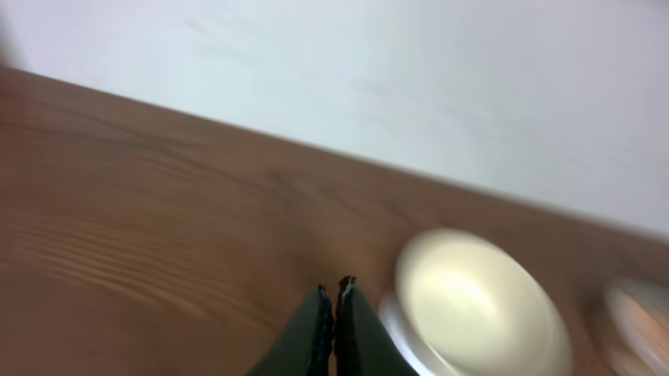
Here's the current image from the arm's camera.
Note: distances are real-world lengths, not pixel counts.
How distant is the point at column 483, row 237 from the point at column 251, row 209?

37.1 centimetres

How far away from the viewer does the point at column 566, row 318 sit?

47.6 centimetres

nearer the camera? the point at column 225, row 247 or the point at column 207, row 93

the point at column 225, row 247

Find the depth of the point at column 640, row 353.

38.5 centimetres

